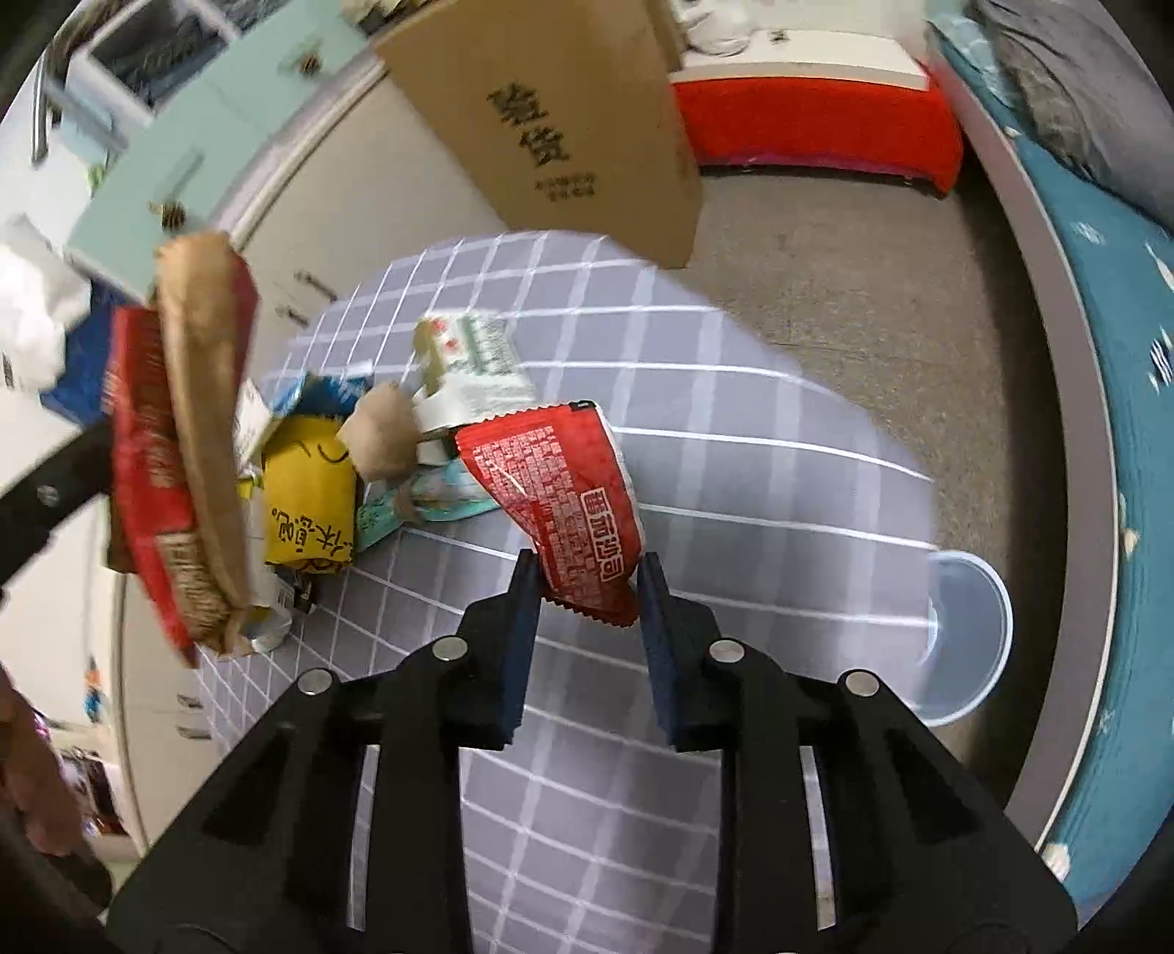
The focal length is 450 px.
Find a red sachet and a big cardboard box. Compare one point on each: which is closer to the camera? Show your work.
Red sachet: pixel (552, 465), depth ≈ 11.2 cm
Big cardboard box: pixel (552, 100), depth ≈ 67.7 cm
Comparison: 11.2 < 67.7
Closer: red sachet
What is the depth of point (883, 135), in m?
0.763
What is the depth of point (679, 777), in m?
0.143
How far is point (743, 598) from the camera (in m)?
0.159
